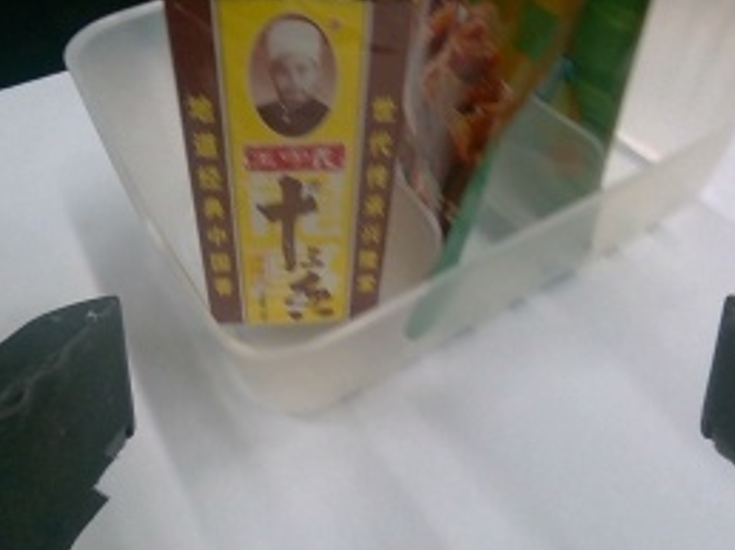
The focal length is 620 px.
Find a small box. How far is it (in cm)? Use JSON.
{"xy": [286, 12], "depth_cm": 14.5}
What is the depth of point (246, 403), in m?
0.223
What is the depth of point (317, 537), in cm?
19.0
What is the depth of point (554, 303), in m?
0.242
